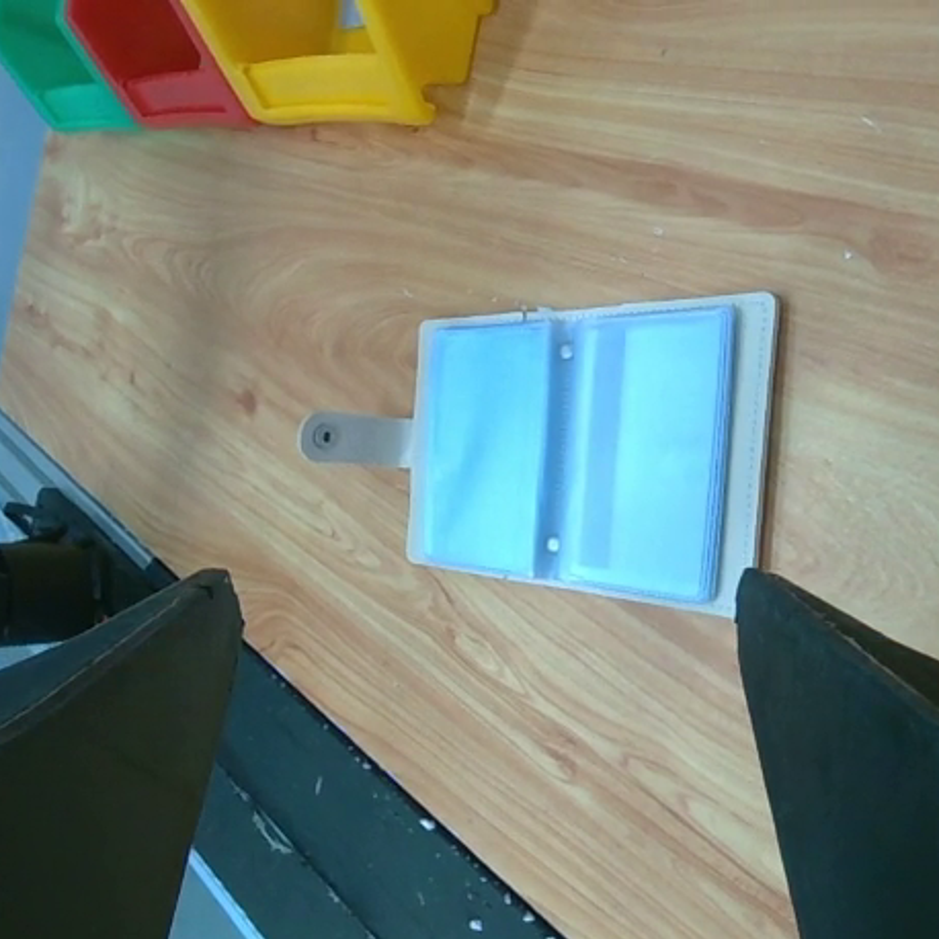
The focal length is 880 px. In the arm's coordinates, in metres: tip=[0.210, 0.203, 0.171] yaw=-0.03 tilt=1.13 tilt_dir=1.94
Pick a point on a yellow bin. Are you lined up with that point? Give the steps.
Yellow bin: pixel (316, 66)
Spot straight below the gripper: (805, 587)
Gap right in the image ≈ -0.176 m
Gap up in the image ≈ 0.219 m
Image right, in the arm's axes = (cos(yaw), sin(yaw)) = (cos(-0.03), sin(-0.03)) = (1.000, -0.030)
Image up, in the arm's axes = (-sin(yaw), cos(yaw)) = (0.030, 1.000)
Move = gap right * image right + gap up * image up = -0.176 * (1.000, -0.030) + 0.219 * (0.030, 1.000) = (-0.169, 0.224) m
Target = tip + move = (0.210, 0.203) + (-0.169, 0.224) = (0.041, 0.427) m
Length of the move = sqrt((-0.169)^2 + 0.224^2) = 0.281 m
Lined up (within 0.02 m)? 0.281 >= 0.02, so no
